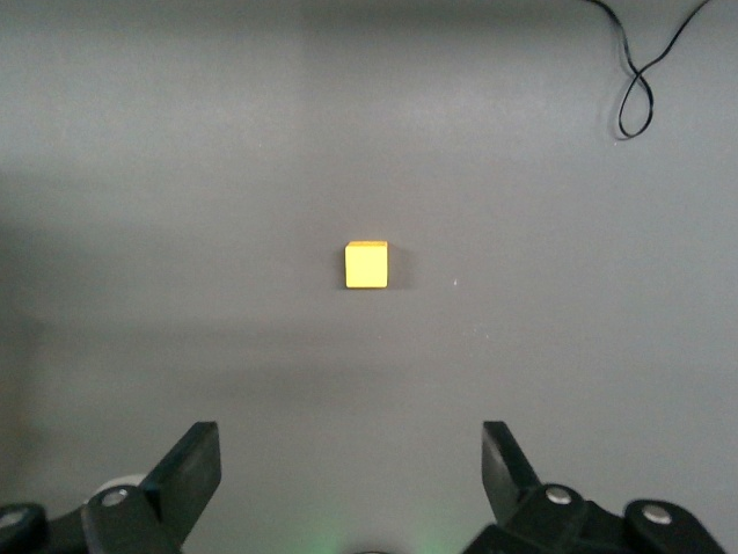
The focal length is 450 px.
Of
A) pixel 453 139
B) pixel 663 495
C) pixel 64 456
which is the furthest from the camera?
pixel 64 456

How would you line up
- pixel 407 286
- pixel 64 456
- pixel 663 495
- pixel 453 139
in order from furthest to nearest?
pixel 64 456 → pixel 663 495 → pixel 407 286 → pixel 453 139

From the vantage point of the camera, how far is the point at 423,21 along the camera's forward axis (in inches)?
20.91

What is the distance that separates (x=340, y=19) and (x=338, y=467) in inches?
23.71

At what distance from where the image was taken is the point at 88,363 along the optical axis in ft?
2.117

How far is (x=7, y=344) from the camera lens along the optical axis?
0.646m

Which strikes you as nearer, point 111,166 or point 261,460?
point 111,166

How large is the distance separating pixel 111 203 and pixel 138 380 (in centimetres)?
25.4

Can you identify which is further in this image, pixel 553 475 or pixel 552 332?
pixel 553 475

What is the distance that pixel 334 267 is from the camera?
0.597 metres

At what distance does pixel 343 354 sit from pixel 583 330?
325mm

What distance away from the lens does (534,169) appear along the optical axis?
0.558m

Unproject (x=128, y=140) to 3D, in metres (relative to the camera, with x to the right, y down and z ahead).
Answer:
(-0.312, -0.176, 0.578)

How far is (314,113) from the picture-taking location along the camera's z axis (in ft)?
1.834

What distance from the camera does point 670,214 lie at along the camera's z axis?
1.837 ft

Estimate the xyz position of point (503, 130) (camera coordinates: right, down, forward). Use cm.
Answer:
(16.6, -18.1, 55.1)

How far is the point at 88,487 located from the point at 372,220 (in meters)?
0.601

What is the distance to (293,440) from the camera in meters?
0.652

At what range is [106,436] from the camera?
2.191ft

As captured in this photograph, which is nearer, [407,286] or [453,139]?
[453,139]

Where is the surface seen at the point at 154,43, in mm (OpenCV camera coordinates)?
(-265, -289, 552)

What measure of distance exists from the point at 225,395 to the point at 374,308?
0.828 ft

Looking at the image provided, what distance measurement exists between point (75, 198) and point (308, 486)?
20.47 inches
